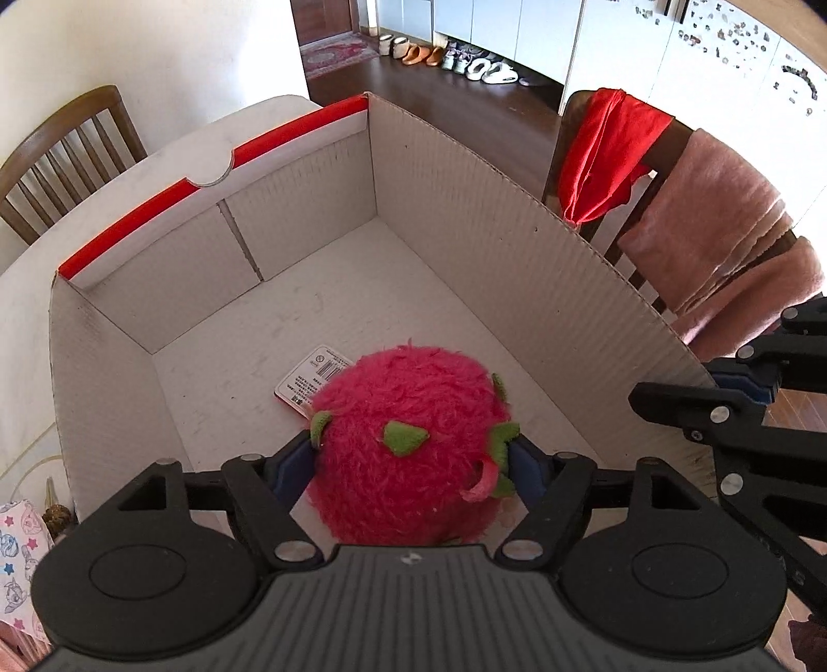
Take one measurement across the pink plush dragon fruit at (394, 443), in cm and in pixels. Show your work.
Real size ~ 6.7 cm
Edges: (313, 443), (506, 445)
Apparent size = sqrt((506 - 313)**2 + (445 - 443)**2) = 193 px
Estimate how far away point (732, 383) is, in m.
0.099
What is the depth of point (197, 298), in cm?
23.5
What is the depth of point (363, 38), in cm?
217.2
